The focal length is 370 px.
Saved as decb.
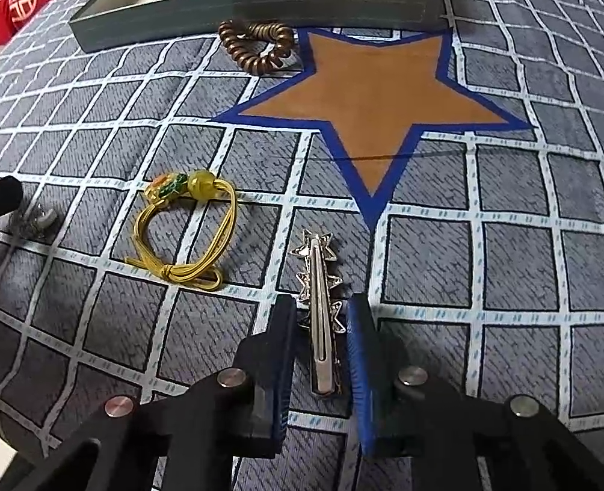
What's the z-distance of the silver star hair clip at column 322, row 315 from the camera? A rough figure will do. 12 cm.
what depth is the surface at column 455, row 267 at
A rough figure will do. 13 cm.
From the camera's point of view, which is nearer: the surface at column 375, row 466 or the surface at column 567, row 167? The surface at column 375, row 466.
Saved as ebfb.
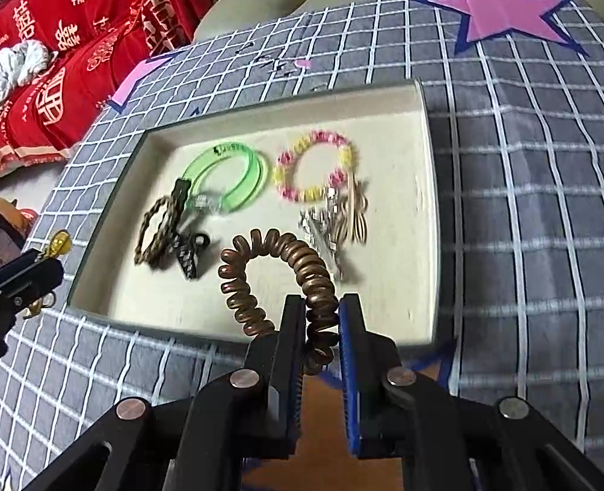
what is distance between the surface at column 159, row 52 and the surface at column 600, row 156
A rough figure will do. 111 cm.
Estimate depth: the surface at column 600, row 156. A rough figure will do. 21 cm.
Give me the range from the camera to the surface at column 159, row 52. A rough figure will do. 94 cm.
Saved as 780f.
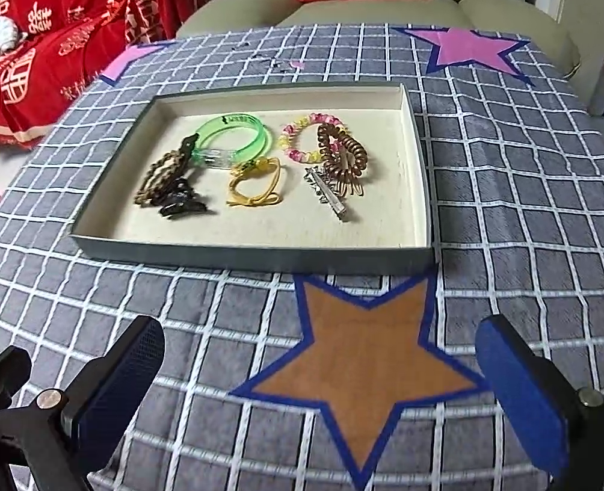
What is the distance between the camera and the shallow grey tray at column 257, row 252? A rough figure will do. 25 cm.
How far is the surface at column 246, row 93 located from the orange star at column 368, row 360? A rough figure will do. 30 cm.
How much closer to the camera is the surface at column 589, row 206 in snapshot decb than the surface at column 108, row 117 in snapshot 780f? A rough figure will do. 31 cm.
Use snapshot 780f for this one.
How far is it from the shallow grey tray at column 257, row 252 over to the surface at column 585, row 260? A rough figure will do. 26 cm.
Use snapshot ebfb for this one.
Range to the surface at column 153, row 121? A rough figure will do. 45 cm.
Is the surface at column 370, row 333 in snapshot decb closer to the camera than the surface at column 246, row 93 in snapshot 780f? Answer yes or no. Yes.
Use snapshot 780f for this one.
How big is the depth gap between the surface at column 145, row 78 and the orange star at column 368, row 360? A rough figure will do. 27 cm.
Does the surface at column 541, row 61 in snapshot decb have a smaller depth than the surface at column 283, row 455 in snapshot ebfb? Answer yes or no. No.
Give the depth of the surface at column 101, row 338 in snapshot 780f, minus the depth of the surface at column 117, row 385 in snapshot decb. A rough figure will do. 13 cm.
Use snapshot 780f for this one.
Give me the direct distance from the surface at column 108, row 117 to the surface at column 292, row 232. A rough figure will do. 35 cm.
